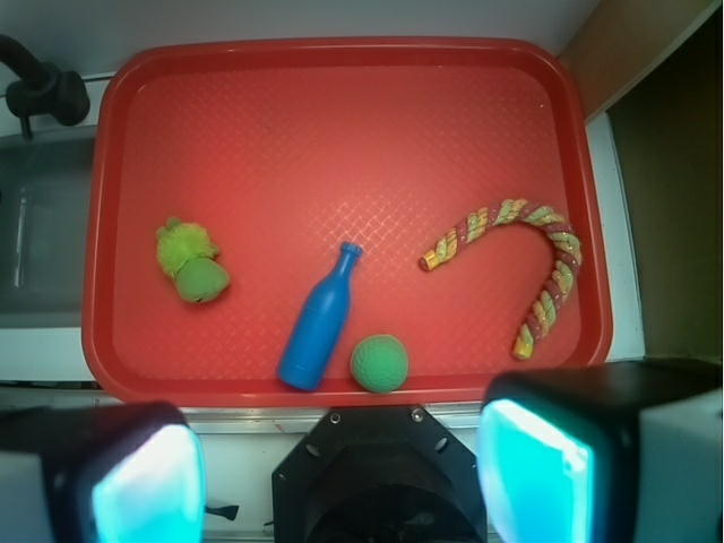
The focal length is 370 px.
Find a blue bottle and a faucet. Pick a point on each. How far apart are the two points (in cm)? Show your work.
Blue bottle: at (318, 328), depth ≈ 26.3 cm
Faucet: at (51, 91), depth ≈ 27.6 cm
Gap in the image plane ≈ 28.6 cm
Depth gap = 27.6 − 26.3 = 1.3 cm
Straight-line distance = √(gap in the image plane² + depth gap²) = √(28.6² + 1.3²) = 28.6 cm
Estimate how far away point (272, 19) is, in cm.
30.0
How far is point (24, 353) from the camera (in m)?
0.283
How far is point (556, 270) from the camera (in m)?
0.300
